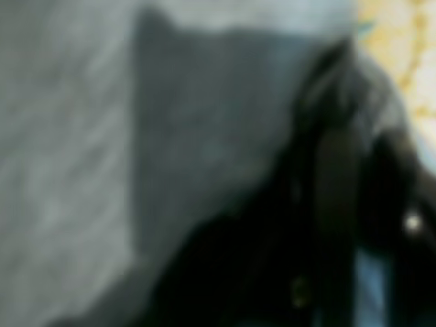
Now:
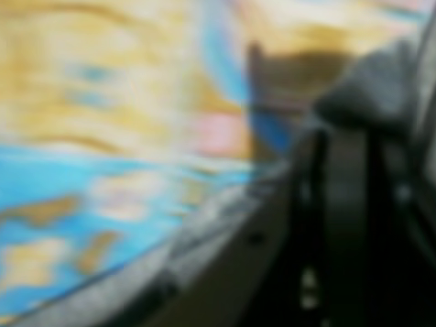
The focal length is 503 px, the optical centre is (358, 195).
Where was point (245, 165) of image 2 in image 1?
out of view
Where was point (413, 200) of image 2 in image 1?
on the gripper
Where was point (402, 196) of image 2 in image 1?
on the gripper
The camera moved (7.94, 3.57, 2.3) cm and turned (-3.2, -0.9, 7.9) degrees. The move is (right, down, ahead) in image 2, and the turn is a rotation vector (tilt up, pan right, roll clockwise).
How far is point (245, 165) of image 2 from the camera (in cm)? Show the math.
Match in image 1: out of view, so can't triangulate
Estimated depth ≈ 11.6 cm
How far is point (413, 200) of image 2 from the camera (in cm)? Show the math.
Match in image 1: it moves with the camera, so can't triangulate
Estimated depth ≈ 9.4 cm
